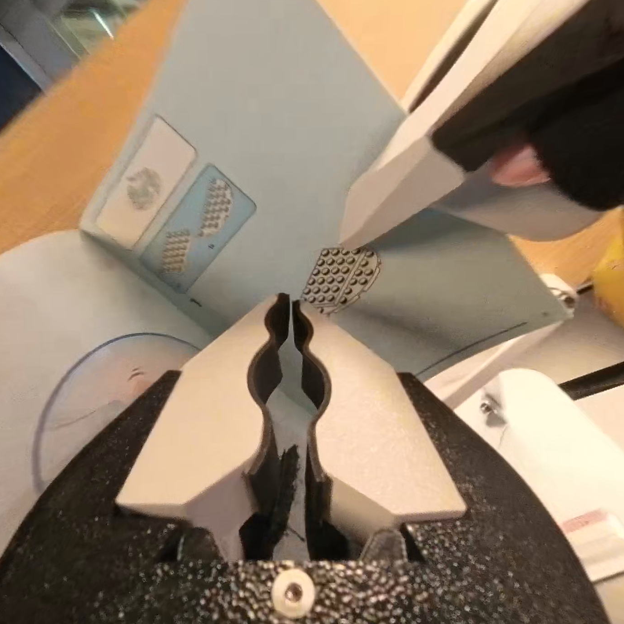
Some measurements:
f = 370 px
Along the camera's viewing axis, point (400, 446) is 75 mm out.
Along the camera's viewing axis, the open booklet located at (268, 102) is 121 mm out.
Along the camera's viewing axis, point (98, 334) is 128 mm out.
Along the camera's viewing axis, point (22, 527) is 55 mm out.
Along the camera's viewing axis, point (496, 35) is 79 mm out.
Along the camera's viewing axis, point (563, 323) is 374 mm out.
